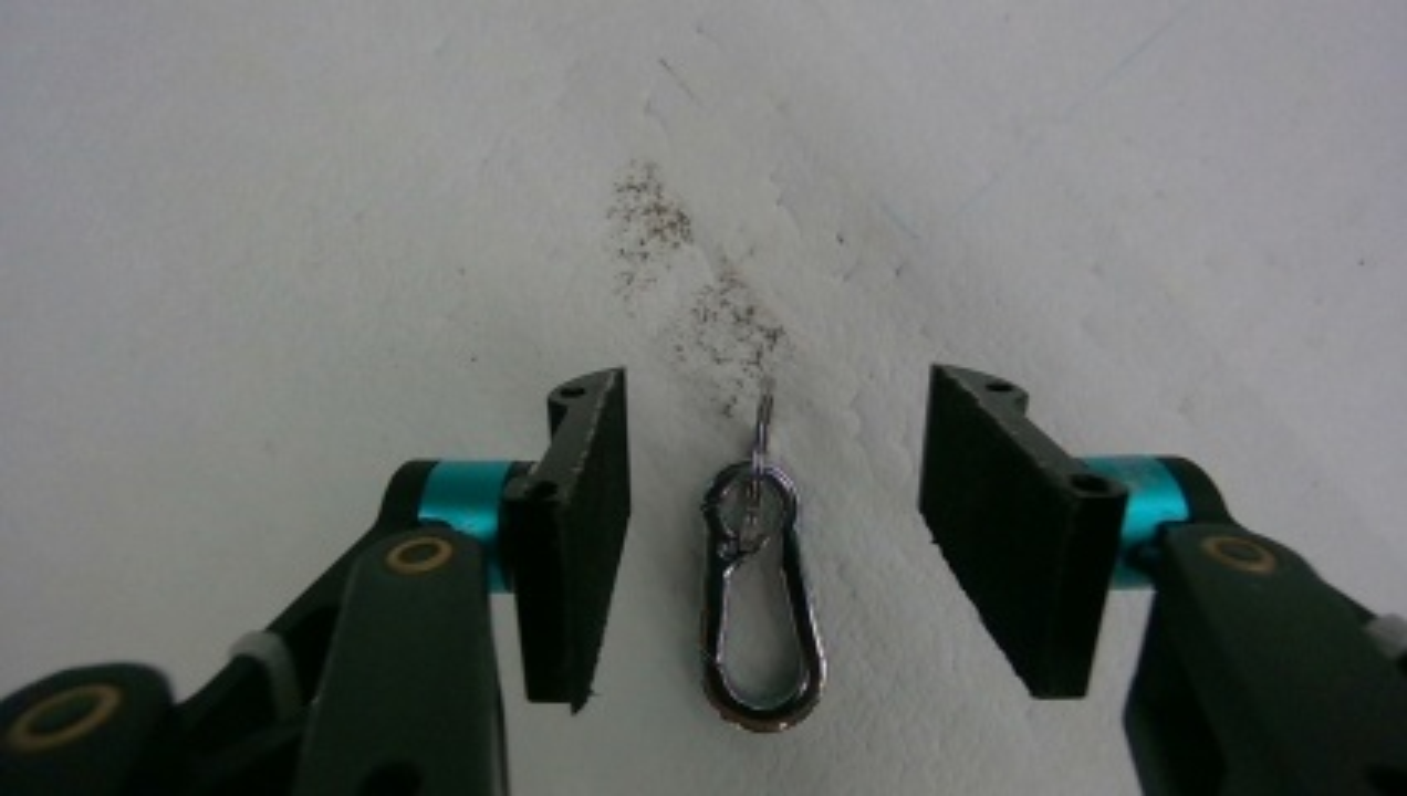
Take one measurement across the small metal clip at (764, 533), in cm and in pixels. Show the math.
Physical size ≈ 6.3 cm
Edges: (764, 383), (764, 731)
Size in pixels = 731 − 383 = 348 px
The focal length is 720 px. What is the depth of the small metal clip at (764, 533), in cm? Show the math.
Depth = focal length × physical size ÷ size in pixels = 720 × 6.3 ÷ 348 = 13.0 cm
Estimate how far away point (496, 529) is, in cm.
7.6
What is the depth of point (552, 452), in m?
0.080
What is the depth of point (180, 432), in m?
0.142
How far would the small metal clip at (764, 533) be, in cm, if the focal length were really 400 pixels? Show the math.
Depth = focal length × physical size ÷ size in pixels = 400 × 6.3 ÷ 348 = 7.2 cm
